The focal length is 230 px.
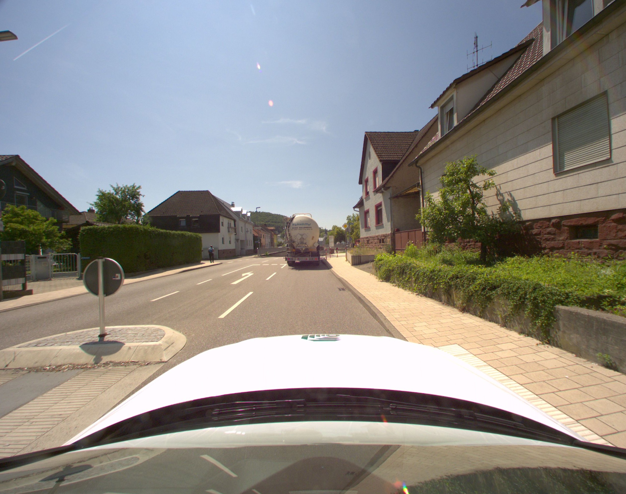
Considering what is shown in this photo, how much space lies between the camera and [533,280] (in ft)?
11.2

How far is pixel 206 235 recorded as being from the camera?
3576 cm

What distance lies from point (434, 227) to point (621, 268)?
163 inches

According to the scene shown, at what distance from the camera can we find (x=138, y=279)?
11.7m

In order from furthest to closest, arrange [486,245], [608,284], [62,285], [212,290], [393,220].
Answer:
[393,220] > [62,285] > [212,290] > [486,245] > [608,284]

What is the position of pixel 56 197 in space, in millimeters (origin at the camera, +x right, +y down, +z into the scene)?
(-24094, -4396, 21655)

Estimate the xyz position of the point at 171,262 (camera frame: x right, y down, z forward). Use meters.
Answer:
(-10.36, 1.14, 16.60)

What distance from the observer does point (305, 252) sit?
62.2 ft

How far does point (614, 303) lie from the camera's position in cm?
296

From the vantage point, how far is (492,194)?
7.34 meters

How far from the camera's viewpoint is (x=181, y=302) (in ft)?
21.6

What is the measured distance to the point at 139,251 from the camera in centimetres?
1332

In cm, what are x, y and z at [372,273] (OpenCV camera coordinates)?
(255, 128, 1091)

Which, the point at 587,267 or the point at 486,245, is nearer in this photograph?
the point at 587,267

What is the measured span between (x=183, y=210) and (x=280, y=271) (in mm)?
29256

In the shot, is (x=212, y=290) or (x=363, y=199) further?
(x=363, y=199)

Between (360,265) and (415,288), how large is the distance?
853cm

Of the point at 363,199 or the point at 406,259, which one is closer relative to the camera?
the point at 406,259

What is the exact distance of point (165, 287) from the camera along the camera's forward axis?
9274 millimetres

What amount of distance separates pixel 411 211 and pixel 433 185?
5.24m

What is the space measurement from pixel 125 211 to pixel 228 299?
22.6m

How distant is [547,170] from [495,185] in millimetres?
1504

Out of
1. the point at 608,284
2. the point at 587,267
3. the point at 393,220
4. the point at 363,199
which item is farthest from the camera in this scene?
the point at 363,199
